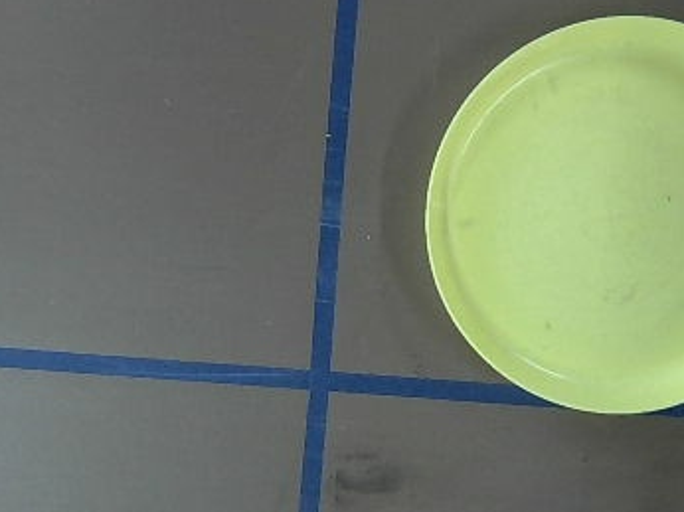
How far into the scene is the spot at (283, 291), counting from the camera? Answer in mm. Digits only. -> 449
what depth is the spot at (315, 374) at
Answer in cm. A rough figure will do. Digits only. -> 45
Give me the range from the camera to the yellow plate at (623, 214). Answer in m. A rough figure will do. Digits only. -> 0.45
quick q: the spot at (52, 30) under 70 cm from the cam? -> Yes
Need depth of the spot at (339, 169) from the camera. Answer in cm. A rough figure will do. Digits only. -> 45
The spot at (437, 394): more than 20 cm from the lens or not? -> Yes
